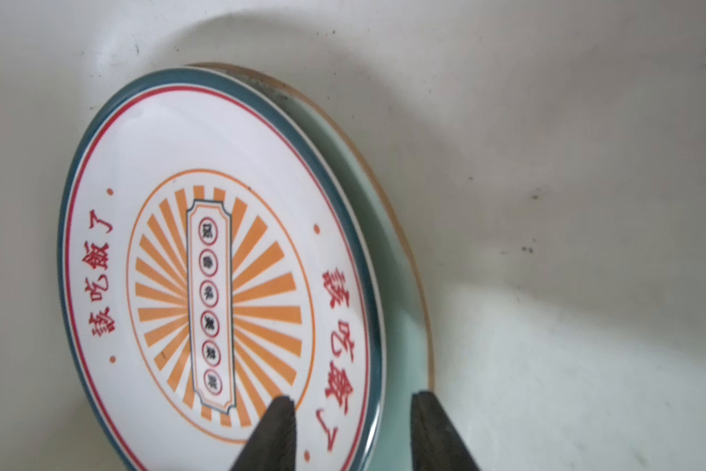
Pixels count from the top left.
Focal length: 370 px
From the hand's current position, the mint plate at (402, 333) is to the right.
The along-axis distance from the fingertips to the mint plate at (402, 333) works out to 0.9 inches.
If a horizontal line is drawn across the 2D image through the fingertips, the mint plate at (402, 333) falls above it.
